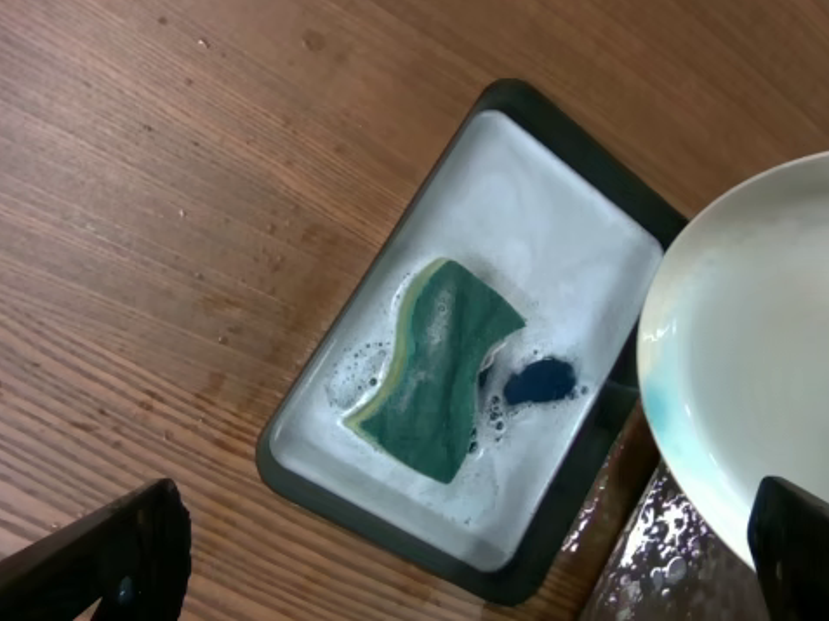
Is the width of the small blue blob smaller than 1.6 cm? Write 1 for yes and 0 for no.

0

What vertical direction in the picture is the sponge tray located at 537,221 from the small blue blob, up or down?

up

